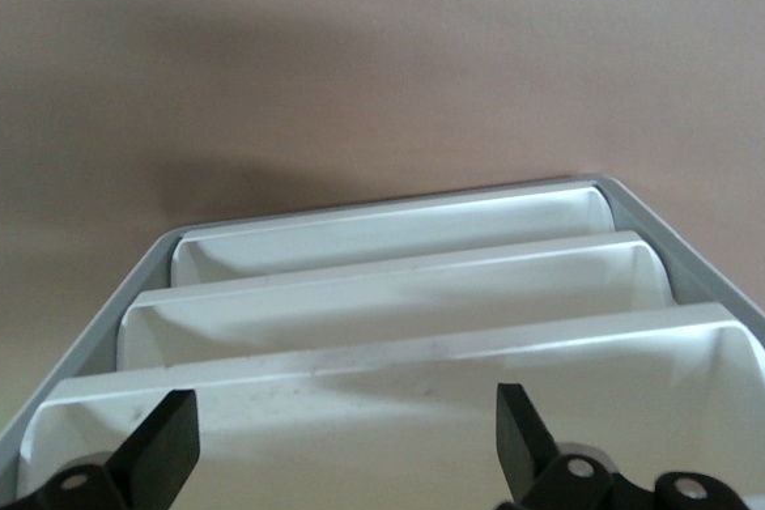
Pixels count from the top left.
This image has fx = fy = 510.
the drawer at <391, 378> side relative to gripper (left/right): Right
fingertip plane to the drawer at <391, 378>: 12 mm
